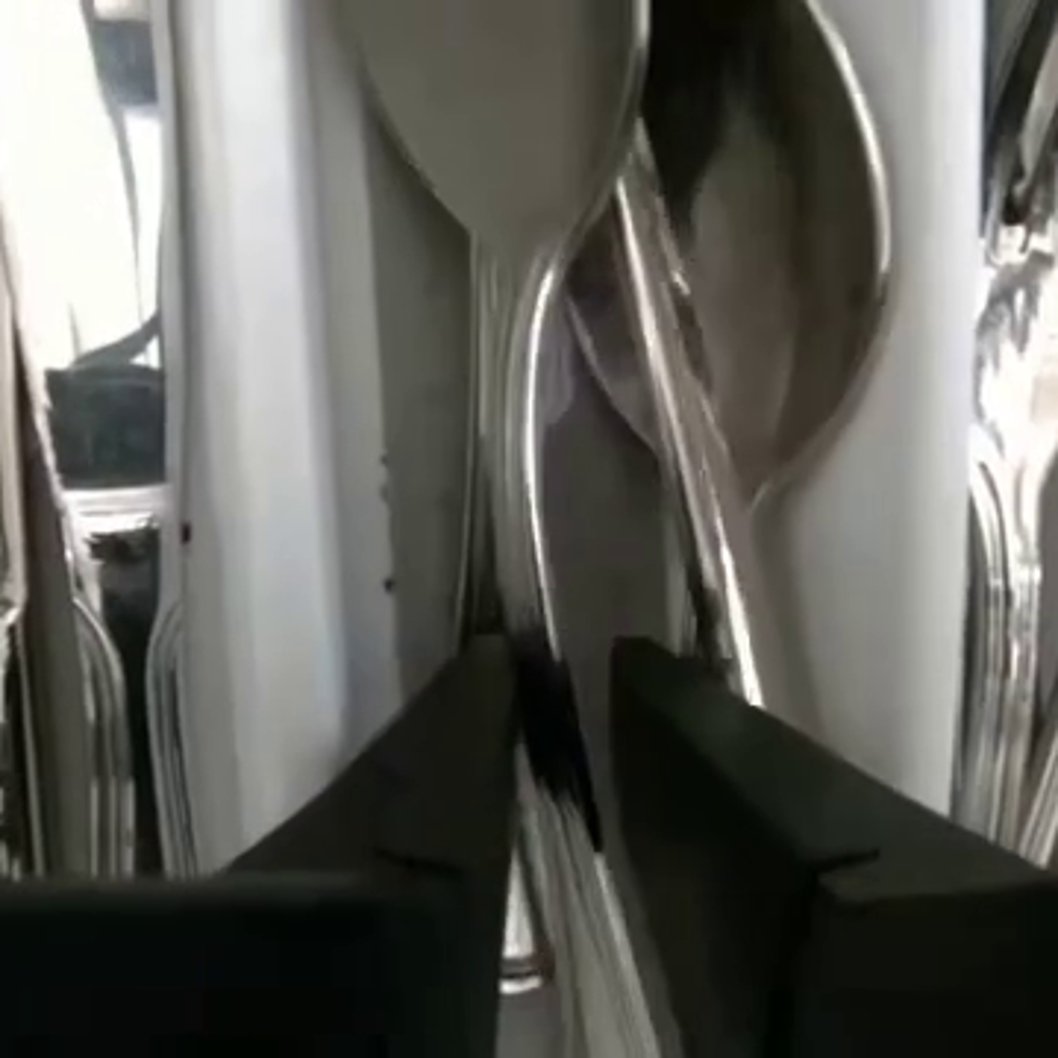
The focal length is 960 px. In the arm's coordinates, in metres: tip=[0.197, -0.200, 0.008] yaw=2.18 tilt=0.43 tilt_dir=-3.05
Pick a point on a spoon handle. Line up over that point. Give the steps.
Spoon handle: at (527, 633)
Going straight down, the gripper lands at: (556, 686)
Gap right in the picture ~ -0.007 m
Gap up in the picture ~ 0.007 m
Picture right, in the arm's axes = (cos(yaw), sin(yaw)) = (cos(2.18), sin(2.18)) = (-0.572, 0.820)
Picture up, in the arm's axes = (-sin(yaw), cos(yaw)) = (-0.820, -0.572)
Move = gap right * picture right + gap up * picture up = -0.007 * (-0.572, 0.820) + 0.007 * (-0.820, -0.572) = (-0.002, -0.010) m
Target = tip + move = (0.197, -0.200) + (-0.002, -0.010) = (0.195, -0.210) m
Distance to move = sqrt((-0.002)**2 + (-0.010)**2) = 0.010 m
Lined up before moving (within 0.02 m)? 0.010 < 0.02, so yes
